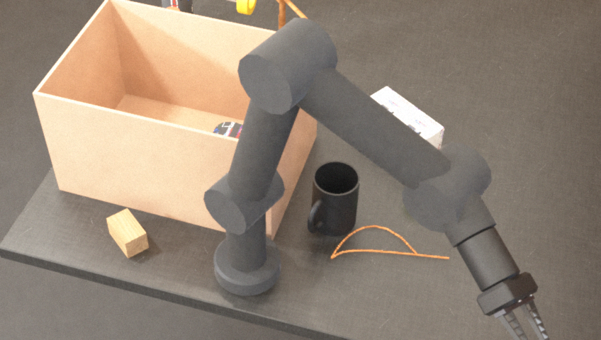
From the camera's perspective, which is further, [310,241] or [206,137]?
[310,241]

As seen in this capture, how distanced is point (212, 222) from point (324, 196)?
196 mm

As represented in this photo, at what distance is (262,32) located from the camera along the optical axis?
141.6cm

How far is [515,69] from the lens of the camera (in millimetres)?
1699

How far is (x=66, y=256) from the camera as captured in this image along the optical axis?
1.36 m

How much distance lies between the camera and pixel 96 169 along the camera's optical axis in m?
1.39

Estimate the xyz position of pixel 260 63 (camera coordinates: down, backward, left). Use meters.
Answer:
(-0.117, -0.943, 0.044)

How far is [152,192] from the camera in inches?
54.54

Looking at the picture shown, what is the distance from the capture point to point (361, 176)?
1.49 m

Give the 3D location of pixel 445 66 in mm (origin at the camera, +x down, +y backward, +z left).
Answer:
(-206, -1701, -288)

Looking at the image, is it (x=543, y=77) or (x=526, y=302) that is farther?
(x=543, y=77)

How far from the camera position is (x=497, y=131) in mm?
1577

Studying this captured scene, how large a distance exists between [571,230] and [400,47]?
0.53 metres

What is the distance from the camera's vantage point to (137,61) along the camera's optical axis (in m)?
1.55

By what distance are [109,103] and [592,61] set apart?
0.95 metres

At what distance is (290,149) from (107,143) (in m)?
0.29

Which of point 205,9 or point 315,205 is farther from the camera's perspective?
point 205,9
